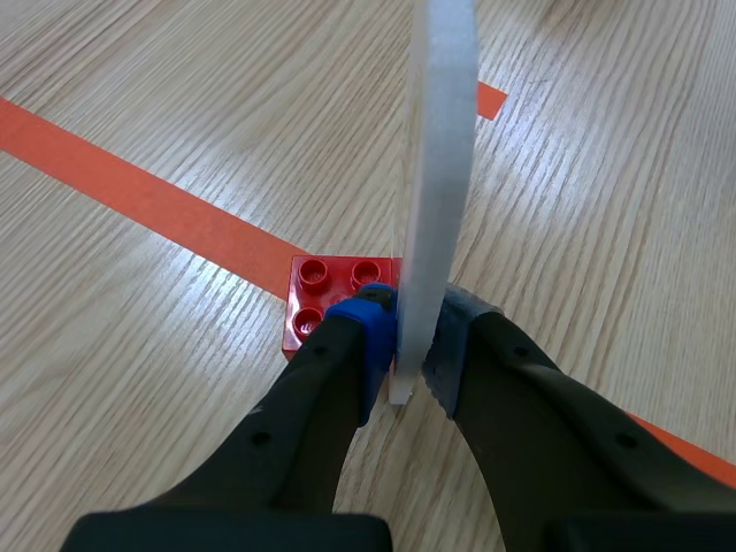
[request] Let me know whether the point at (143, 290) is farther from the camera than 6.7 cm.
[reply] Yep
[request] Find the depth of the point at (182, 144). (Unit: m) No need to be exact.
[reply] The point at (182, 144) sits about 0.18 m away.
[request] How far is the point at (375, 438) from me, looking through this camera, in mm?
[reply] I'd estimate 139 mm.
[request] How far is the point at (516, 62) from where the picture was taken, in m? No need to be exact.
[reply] Looks like 0.21 m.
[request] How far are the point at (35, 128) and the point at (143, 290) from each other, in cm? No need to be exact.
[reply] It comes to 9 cm.
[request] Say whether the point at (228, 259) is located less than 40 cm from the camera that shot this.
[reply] Yep
